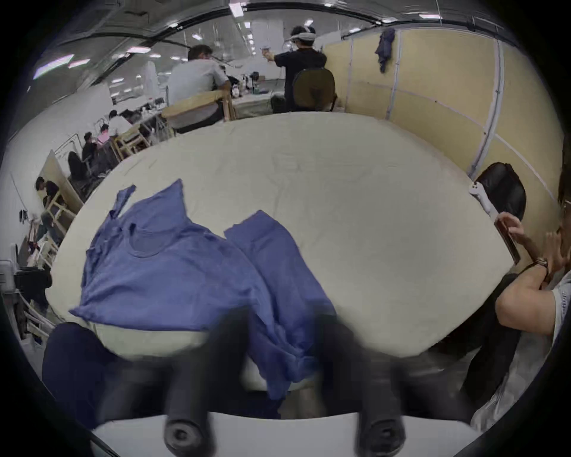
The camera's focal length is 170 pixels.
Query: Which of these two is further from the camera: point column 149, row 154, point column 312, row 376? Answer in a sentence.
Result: Of point column 149, row 154 and point column 312, row 376, the one sitting further away is point column 149, row 154.
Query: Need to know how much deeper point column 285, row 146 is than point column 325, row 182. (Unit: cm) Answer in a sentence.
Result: The offset in depth of point column 285, row 146 relative to point column 325, row 182 is 14.4 cm.
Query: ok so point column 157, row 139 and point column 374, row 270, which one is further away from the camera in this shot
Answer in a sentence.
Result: Checking point column 157, row 139 against point column 374, row 270, the farther from the camera turns out to be point column 157, row 139.
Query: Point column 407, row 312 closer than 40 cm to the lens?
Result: Yes.
